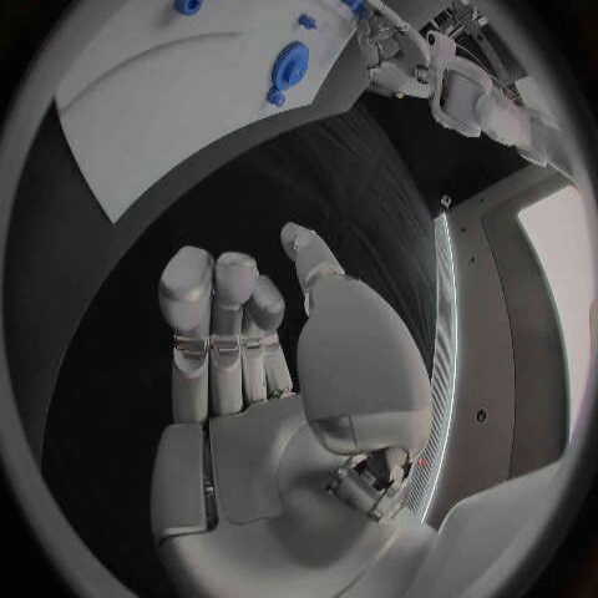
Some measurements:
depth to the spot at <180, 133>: 111 millimeters.
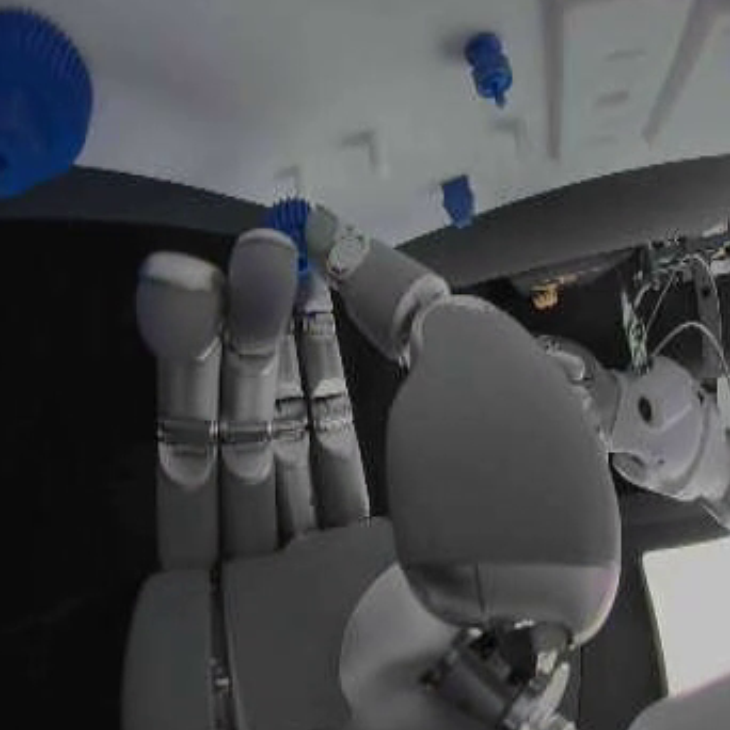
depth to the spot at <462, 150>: 143 millimeters.
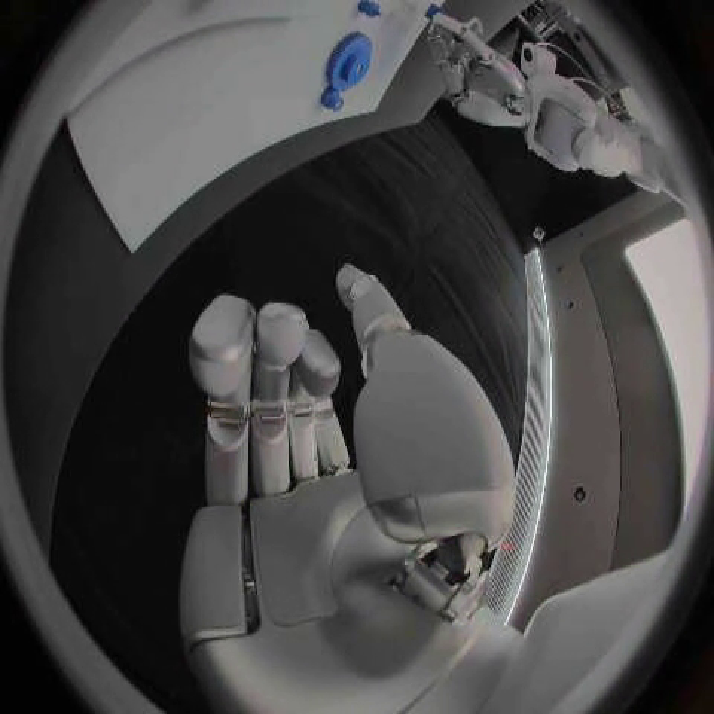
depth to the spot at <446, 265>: 1056 millimeters.
